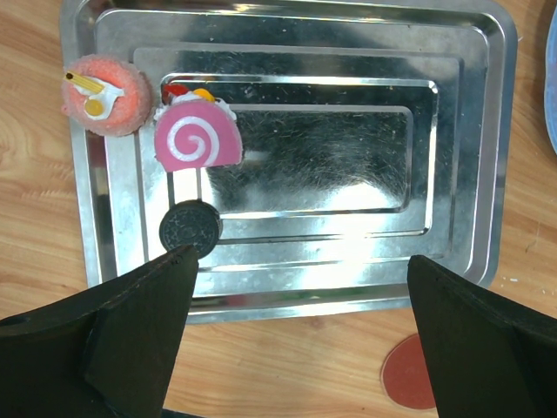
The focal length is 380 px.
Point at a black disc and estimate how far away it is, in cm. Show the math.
Location: (190, 226)
Endpoints: (162, 220), (219, 234)
Size in the image = sqrt((219 - 162)^2 + (234 - 220)^2) = 59 px
Real size: about 4.4 cm
Depth = focal length * real size / size in the image = 380 * 4.4 / 59 = 28.3 cm
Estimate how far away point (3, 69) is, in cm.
26.1
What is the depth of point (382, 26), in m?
0.298
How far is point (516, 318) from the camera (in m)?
0.083
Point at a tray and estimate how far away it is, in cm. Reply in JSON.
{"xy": [365, 86], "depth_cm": 30.5}
